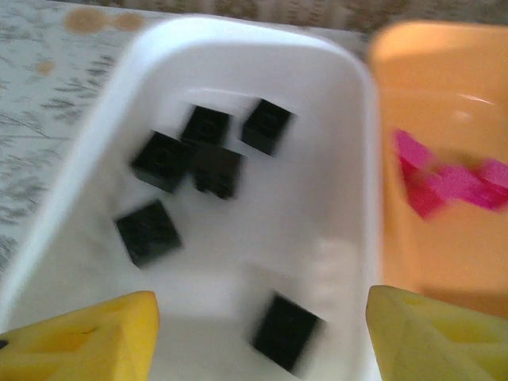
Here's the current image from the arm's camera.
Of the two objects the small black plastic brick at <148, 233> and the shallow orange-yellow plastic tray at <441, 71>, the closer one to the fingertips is the small black plastic brick.
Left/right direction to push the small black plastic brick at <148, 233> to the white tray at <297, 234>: right.
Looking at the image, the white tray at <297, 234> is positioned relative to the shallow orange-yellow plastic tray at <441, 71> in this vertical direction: down.
